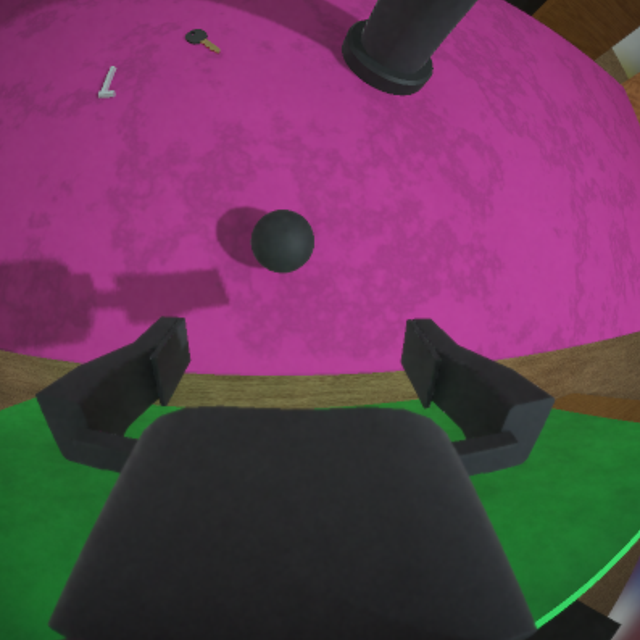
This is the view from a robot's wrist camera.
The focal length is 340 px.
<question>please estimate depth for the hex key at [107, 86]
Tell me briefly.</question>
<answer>Around 181 mm.</answer>
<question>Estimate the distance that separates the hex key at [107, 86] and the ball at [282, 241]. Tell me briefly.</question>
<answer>~202 mm</answer>
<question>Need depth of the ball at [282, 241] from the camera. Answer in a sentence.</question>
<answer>I'd say 184 mm.</answer>
